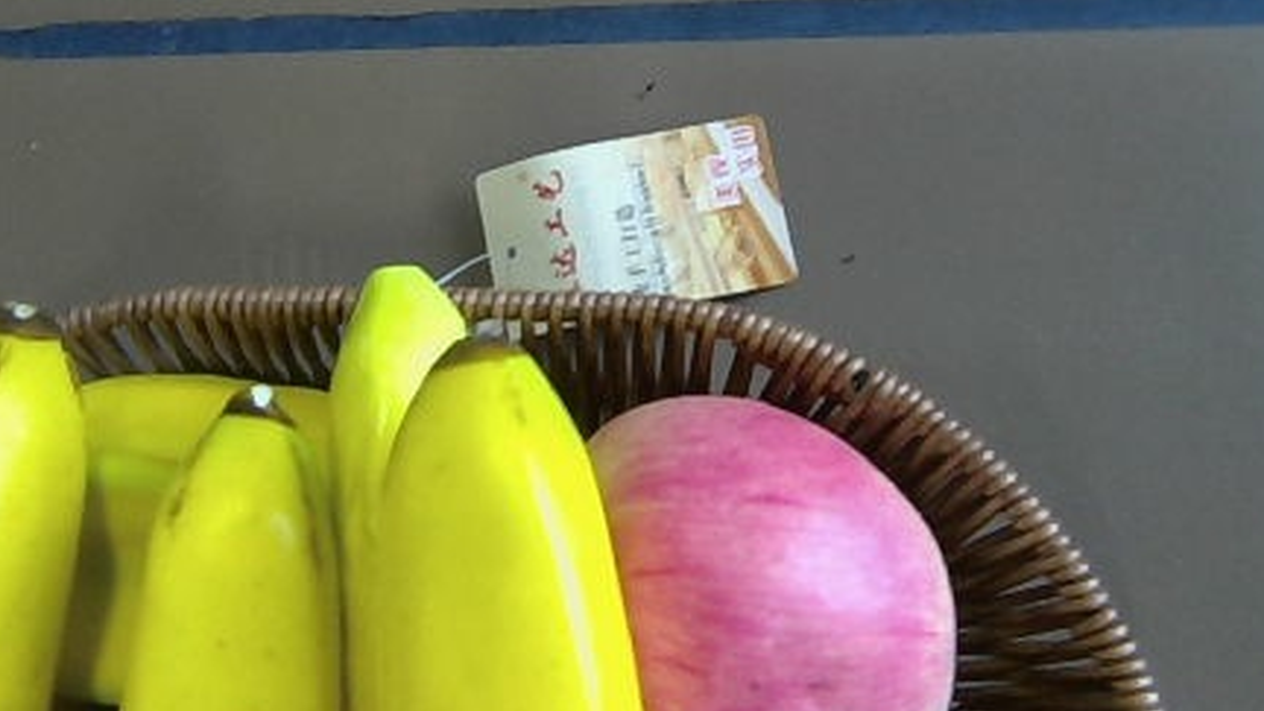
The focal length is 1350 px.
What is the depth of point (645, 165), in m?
0.326
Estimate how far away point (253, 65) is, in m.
0.355
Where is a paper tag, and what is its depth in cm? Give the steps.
Position in the image: (665, 212)
Edge pixels: (490, 249), (781, 197)
Apparent size = sqrt((781 - 490)^2 + (249 - 197)^2) = 296 px
Real size ≈ 7.2 cm
Distance = focal length * real size / apparent size = 1350 * 7.2 / 296 = 32.8 cm
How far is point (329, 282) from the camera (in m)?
0.342
